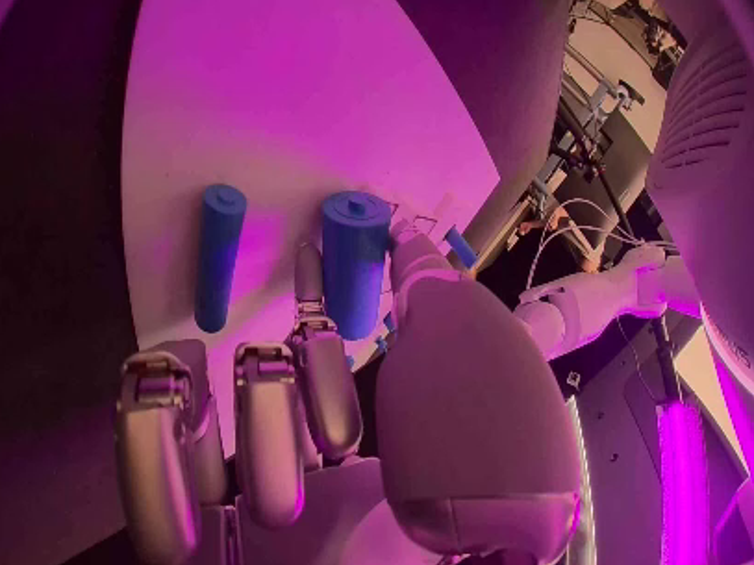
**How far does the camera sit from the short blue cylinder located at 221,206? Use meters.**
It's about 0.065m away.

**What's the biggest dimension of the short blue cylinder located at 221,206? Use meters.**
Around 0.047m long.

